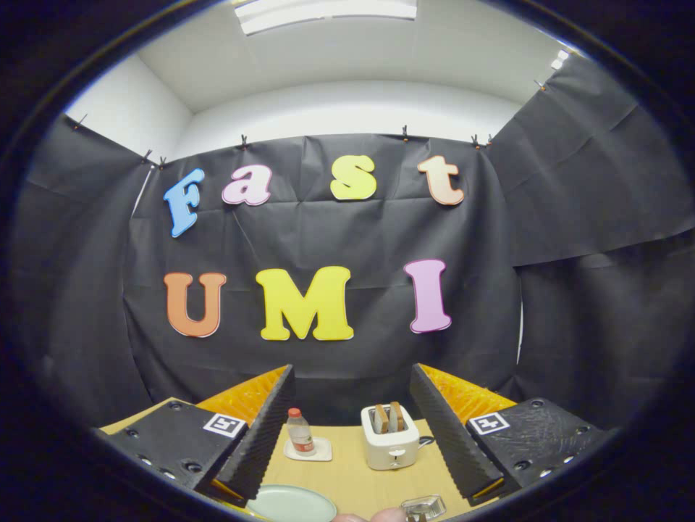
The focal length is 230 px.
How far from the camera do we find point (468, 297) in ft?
2.679

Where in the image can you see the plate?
(292, 503)

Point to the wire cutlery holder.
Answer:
[423, 507]

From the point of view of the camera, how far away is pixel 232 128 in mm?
1096

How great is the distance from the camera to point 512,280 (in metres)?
0.784

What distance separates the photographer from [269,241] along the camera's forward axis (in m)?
0.867

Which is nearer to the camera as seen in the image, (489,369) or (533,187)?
(533,187)

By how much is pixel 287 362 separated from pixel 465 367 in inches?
27.44

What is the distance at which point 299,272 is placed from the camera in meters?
0.842

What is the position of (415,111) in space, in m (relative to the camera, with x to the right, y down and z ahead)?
(0.386, -1.014, 1.051)

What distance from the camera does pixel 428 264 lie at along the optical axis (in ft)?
2.734

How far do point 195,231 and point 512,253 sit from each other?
1.389 meters

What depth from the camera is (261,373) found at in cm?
74.7

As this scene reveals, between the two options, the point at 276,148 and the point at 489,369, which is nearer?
the point at 489,369

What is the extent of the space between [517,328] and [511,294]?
0.173 metres

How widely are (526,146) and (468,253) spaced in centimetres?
63.2

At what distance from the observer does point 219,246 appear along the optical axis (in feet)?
2.845

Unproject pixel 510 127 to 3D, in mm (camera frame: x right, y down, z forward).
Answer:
(753, -727, 703)

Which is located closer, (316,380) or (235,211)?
(316,380)
